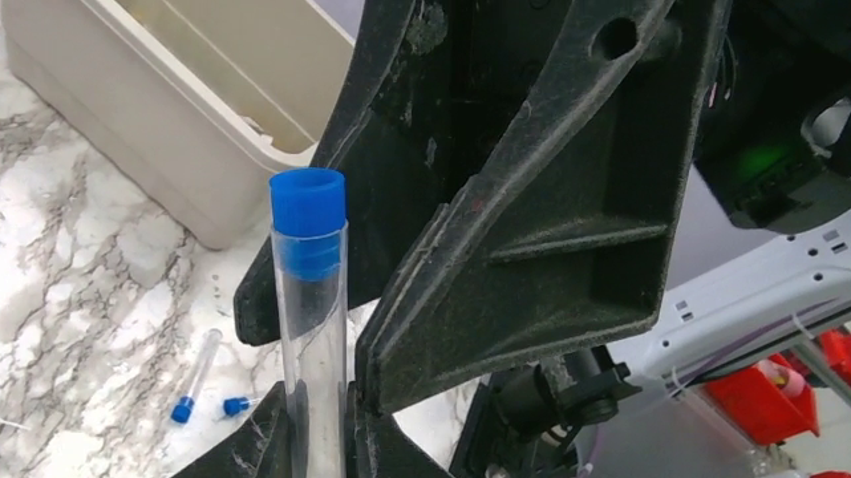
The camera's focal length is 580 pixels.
<question>What's the range from the camera to the blue-capped tube at (308, 190)? In inches, please. Number only.</question>
<answer>3.5</answer>
